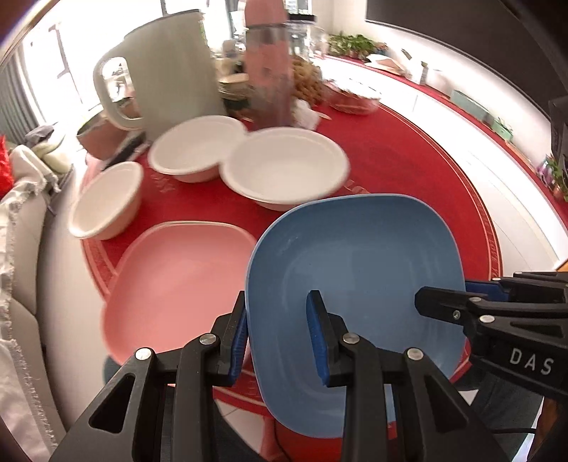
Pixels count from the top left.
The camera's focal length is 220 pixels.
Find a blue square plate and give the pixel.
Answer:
(355, 270)
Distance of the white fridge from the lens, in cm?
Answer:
Can't see any white fridge
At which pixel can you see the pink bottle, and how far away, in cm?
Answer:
(266, 71), 22.4 cm
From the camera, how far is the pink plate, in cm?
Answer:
18.6
